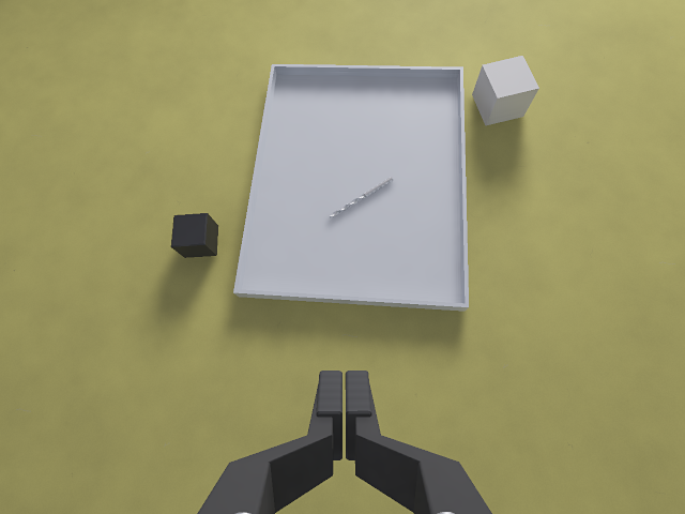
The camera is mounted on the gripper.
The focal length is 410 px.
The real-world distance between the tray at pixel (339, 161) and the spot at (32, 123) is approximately 28.5 centimetres.
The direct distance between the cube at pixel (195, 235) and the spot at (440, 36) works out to 28.4 centimetres.
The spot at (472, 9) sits 38.3 centimetres from the camera.
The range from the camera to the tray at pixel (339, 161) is 33.4 centimetres.
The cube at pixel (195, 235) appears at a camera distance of 29.5 centimetres.
